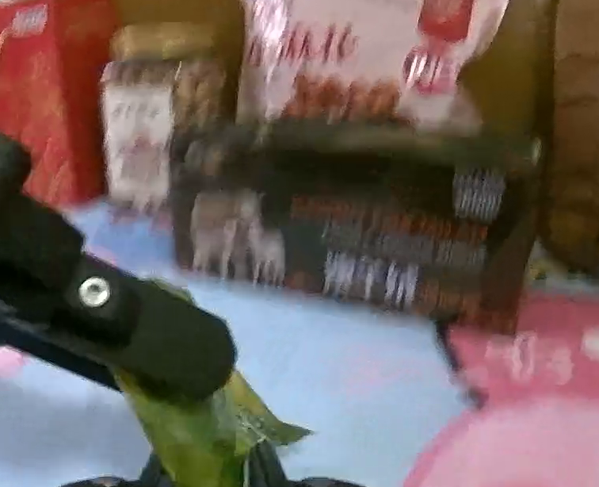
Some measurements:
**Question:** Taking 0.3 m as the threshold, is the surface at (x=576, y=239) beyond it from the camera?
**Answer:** Yes

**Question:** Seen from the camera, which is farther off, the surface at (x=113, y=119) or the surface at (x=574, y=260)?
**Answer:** The surface at (x=113, y=119)

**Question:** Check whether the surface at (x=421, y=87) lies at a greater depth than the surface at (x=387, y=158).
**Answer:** Yes

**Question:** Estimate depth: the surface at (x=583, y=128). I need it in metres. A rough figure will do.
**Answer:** About 0.45 m

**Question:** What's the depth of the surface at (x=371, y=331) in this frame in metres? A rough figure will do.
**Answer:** About 0.28 m

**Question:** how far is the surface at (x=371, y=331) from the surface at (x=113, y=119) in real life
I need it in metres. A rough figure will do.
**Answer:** About 0.29 m

